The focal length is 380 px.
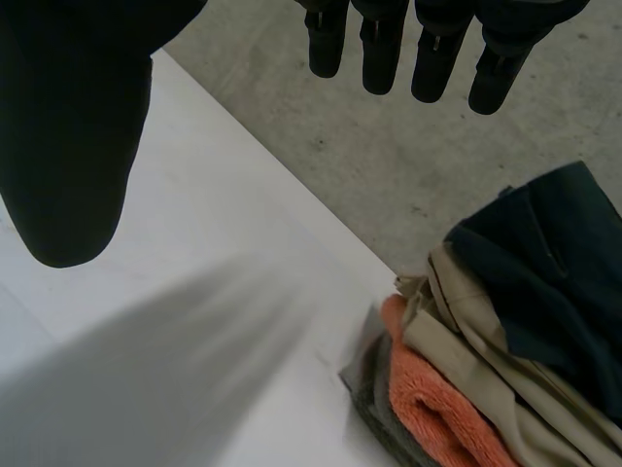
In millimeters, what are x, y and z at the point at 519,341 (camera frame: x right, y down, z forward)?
(121, 63, 216)

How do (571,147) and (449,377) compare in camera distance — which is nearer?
(449,377)

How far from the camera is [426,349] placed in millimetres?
240

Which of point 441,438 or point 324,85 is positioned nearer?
point 441,438

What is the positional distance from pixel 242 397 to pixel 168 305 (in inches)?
2.93

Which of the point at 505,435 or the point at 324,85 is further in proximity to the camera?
the point at 324,85

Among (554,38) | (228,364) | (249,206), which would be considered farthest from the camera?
(554,38)

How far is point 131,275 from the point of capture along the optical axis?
9.50 inches

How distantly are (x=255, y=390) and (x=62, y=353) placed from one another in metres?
0.113

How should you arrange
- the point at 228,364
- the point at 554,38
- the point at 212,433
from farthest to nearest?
the point at 554,38, the point at 228,364, the point at 212,433

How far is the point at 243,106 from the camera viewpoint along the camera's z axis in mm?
701

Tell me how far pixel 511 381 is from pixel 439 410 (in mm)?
44

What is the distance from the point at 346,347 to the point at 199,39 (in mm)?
618

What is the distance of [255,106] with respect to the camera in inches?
27.38

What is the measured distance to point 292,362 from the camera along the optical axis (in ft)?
0.948

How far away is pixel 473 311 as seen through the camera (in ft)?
0.765

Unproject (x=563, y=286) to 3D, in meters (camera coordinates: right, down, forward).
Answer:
(0.138, 0.030, 0.205)

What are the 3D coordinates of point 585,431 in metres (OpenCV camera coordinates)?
(0.148, 0.107, 0.202)

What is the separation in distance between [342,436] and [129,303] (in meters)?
0.170

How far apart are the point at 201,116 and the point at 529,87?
49.5cm

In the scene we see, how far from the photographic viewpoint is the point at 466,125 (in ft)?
1.988

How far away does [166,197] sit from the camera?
1.104 feet

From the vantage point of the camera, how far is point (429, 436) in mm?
225
